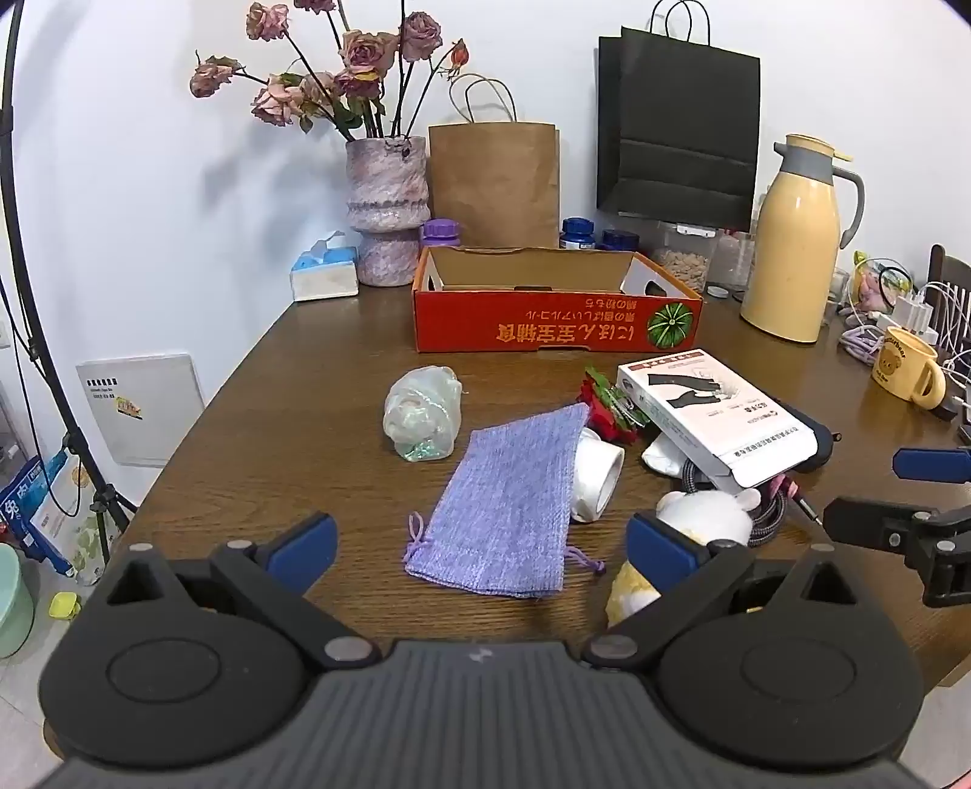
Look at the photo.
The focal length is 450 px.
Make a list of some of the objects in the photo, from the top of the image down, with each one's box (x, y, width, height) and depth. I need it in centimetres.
black paper bag: [597, 29, 163, 202], 56.3 cm
brown paper bag: [429, 78, 131, 170], 64.9 cm
yellow thermos jug: [741, 135, 124, 209], 49.5 cm
marble flower vase: [347, 137, 83, 149], 60.9 cm
red cardboard box: [413, 247, 289, 106], 45.6 cm
white product box: [617, 350, 200, 143], 28.1 cm
clear plastic bag: [383, 366, 79, 96], 30.9 cm
red rose: [577, 376, 60, 68], 33.5 cm
purple drawstring pouch: [404, 404, 185, 194], 26.5 cm
white cup: [571, 428, 53, 95], 26.0 cm
white plush toy: [606, 490, 147, 136], 21.5 cm

